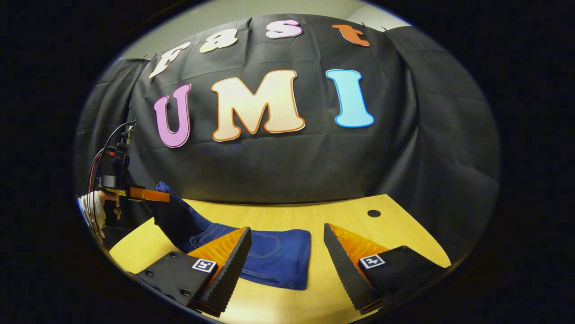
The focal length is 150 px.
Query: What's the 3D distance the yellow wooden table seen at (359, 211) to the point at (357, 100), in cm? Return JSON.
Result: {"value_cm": 51.2}
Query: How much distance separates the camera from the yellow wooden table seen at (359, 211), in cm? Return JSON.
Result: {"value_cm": 50.3}
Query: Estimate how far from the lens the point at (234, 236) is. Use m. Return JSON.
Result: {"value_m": 0.116}
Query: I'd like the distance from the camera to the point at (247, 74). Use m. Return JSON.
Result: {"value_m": 0.496}
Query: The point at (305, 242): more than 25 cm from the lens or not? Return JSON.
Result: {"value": true}
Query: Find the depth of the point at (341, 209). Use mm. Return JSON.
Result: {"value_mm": 548}
